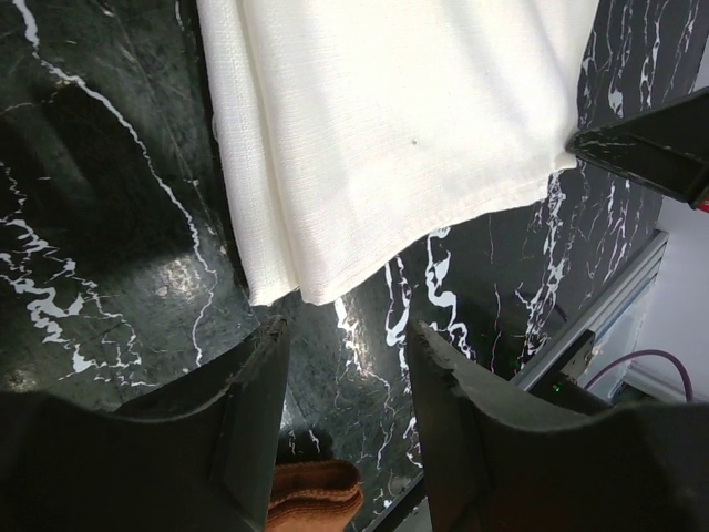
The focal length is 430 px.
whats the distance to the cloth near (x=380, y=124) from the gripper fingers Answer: 97 millimetres from the fingertips.
